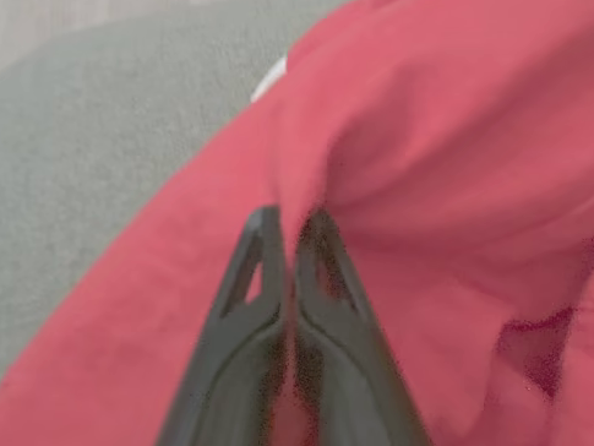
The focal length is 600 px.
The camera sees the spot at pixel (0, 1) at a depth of 94.0 centimetres.
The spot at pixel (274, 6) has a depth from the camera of 31.6 centimetres.
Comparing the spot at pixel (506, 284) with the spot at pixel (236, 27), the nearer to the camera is the spot at pixel (506, 284).
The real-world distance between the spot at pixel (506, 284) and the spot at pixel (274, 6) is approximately 24.1 centimetres.
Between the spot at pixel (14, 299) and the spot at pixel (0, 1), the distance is 89.4 centimetres.
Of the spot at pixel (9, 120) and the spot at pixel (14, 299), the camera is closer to the spot at pixel (14, 299).
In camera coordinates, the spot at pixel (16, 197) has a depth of 25.9 centimetres.
